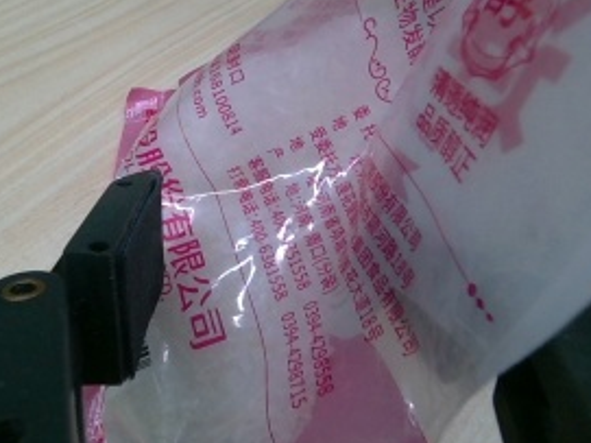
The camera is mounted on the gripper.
Q1. how much deeper in the frame is the spot at (33,55) than the spot at (461,422)
I need it in centimetres.
A1. 5.5 cm

Q2. Say which is nearer to the lens: the spot at (129,430) or the spot at (29,186).
A2. the spot at (129,430)

Q3. For the log: distance between the spot at (129,430) and the spot at (158,75), in centimetres?
A3. 14.8 cm

Q4. what's the real distance the spot at (33,55) to the spot at (234,36)
I need it in centimetres.
A4. 9.3 cm

Q5. Give me the depth of the spot at (158,75). I need it in centimetres.
A5. 20.2 cm

Q6. From this vantage point, how far off is the spot at (121,22), in centimetres?
A6. 21.9 cm

